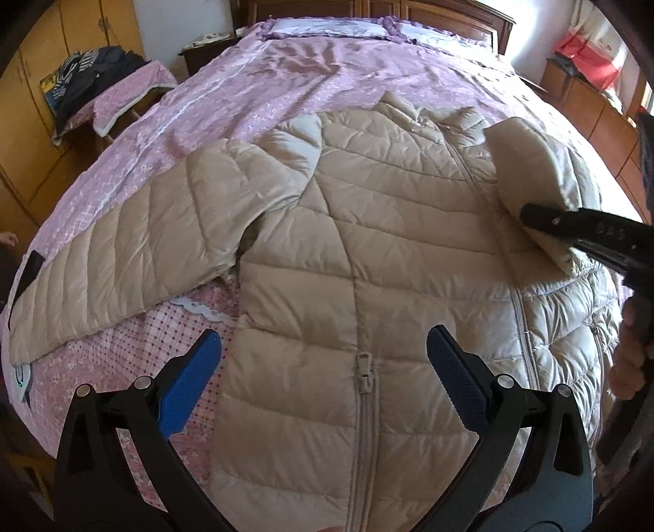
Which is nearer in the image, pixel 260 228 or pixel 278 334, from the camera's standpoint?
pixel 278 334

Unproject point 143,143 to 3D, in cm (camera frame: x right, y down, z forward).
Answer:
(-33.1, -21.8, 33.1)

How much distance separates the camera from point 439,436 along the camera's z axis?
0.346 feet

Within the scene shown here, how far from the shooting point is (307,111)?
0.320 meters

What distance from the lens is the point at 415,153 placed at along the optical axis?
24.4 centimetres

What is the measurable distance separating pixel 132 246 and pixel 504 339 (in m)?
0.298

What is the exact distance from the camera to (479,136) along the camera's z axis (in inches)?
10.26

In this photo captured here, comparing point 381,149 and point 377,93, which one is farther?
point 377,93

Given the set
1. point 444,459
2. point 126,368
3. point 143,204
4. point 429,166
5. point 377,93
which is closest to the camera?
point 444,459

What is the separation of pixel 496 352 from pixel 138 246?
28.3 cm

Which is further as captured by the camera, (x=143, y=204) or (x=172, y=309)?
(x=143, y=204)

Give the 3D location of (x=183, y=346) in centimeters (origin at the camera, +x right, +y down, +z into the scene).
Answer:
(-9.8, 5.9, 14.8)

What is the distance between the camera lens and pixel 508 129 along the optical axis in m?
0.151

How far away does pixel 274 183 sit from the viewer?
0.188m

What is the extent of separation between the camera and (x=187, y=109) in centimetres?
39.2

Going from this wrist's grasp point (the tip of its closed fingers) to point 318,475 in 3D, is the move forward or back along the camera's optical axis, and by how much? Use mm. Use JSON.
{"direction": "back", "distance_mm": 33}

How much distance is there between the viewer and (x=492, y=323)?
0.143 metres

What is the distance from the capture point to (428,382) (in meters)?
0.126

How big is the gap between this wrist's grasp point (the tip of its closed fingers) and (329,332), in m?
0.017

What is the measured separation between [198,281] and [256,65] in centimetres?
76.9

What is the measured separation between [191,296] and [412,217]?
0.598ft

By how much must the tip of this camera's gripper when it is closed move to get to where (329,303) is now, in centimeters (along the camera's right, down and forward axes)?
(0.4, -0.9, 2.3)

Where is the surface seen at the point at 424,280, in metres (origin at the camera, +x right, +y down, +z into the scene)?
(0.069, 0.013, 0.161)

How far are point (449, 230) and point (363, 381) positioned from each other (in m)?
0.137

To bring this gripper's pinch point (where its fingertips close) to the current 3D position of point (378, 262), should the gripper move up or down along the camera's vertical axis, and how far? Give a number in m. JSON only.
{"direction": "up", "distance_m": 0.034}

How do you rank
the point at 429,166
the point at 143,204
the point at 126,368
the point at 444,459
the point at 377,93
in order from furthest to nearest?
the point at 377,93
the point at 429,166
the point at 143,204
the point at 126,368
the point at 444,459

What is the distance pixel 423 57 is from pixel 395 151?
2.790 ft
